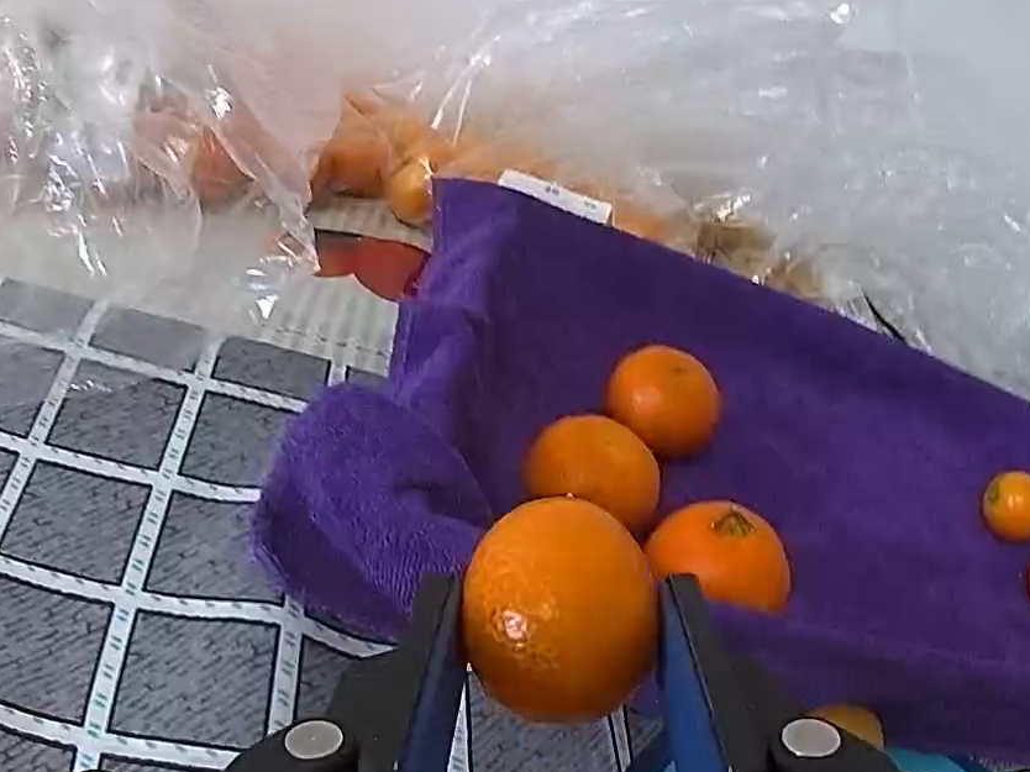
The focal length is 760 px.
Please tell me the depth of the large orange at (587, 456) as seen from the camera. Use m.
0.213 m
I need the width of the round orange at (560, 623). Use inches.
1.1 in
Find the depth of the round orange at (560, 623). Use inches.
4.0 in
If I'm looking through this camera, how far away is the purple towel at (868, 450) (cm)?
32.7 cm
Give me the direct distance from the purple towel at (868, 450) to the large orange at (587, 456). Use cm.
17.6 cm
